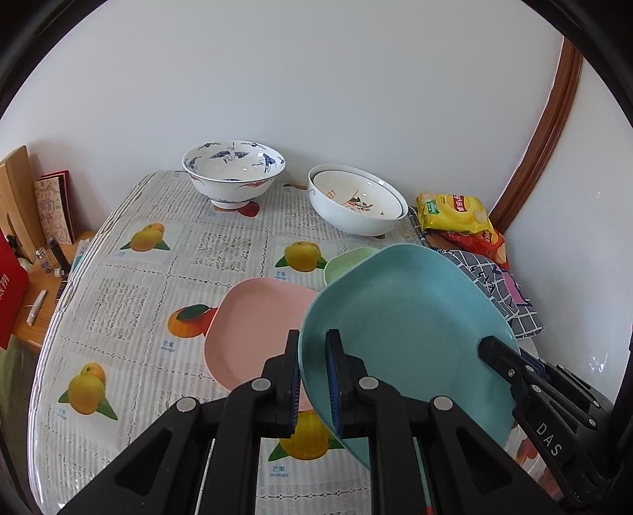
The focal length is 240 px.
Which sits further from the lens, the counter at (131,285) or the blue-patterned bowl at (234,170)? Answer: the blue-patterned bowl
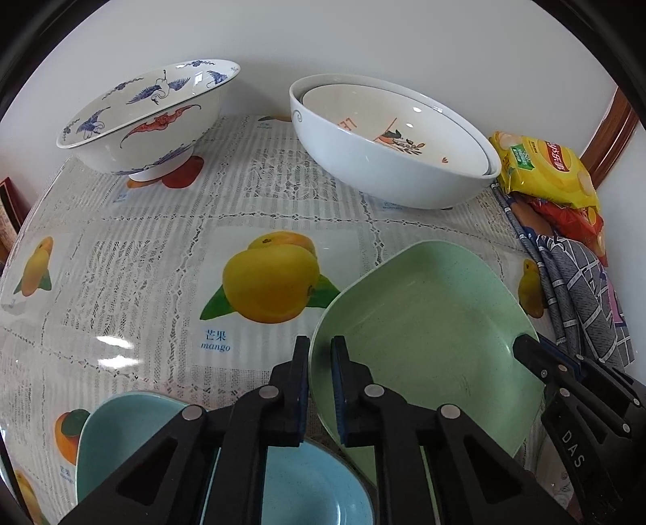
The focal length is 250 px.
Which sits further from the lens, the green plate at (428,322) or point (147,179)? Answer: point (147,179)
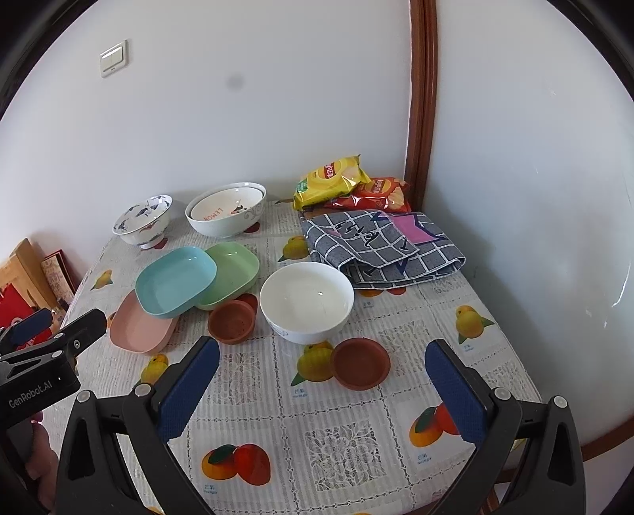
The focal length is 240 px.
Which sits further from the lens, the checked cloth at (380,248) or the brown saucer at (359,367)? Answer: the checked cloth
